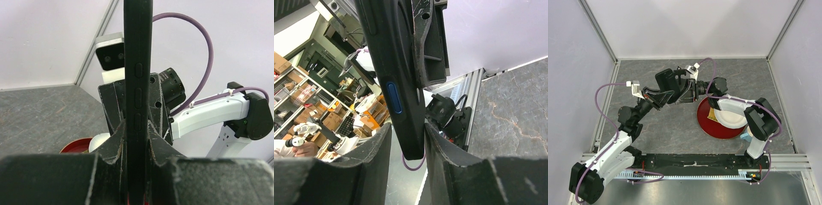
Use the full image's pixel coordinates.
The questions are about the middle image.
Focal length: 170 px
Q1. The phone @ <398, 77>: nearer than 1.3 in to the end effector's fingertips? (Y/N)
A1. N

